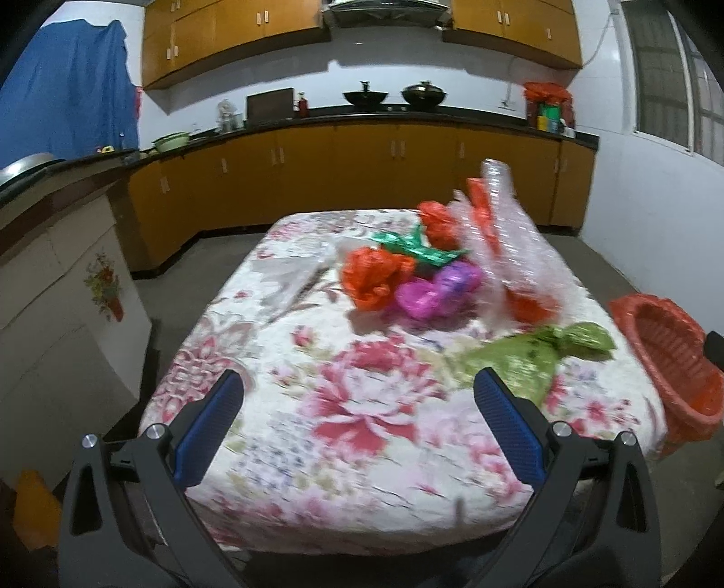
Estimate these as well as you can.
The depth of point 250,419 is 0.20 m.
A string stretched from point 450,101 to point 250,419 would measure 2.37 m.
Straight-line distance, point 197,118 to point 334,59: 1.31 m.
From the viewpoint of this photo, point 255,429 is 0.20 m away.
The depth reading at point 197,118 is 1.80 m.
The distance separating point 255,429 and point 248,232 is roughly 1.96 m.
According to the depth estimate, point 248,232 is 1.92 m from the camera.
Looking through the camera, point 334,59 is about 1.57 m away.
